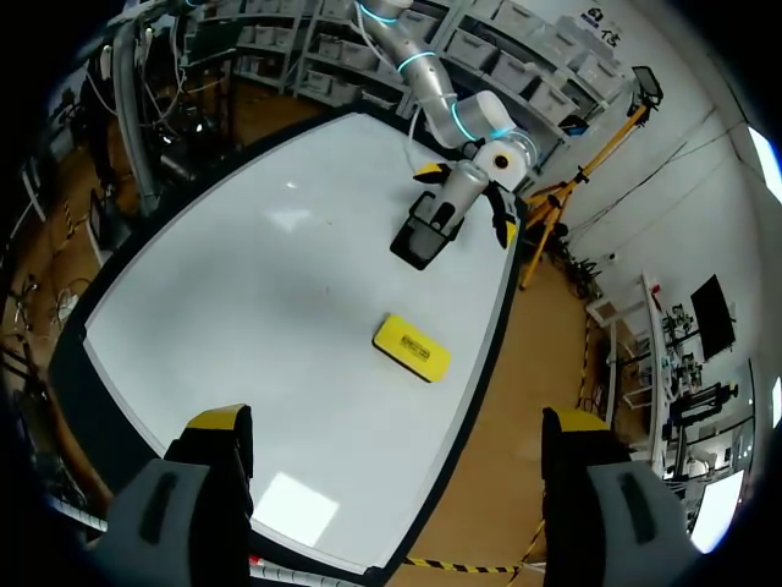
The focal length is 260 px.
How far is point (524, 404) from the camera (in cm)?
133.2
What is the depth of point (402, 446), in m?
0.308
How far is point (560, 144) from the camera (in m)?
1.502
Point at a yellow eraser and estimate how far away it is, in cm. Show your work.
Pixel: (397, 336)
Edges: (380, 327), (445, 372)
Size in the image = √((445 − 380)² + (372 − 327)²) = 79 px
Real size ≈ 11.2 cm
Depth = focal length × real size / size in the image = 260 × 11.2 / 79 = 36.9 cm
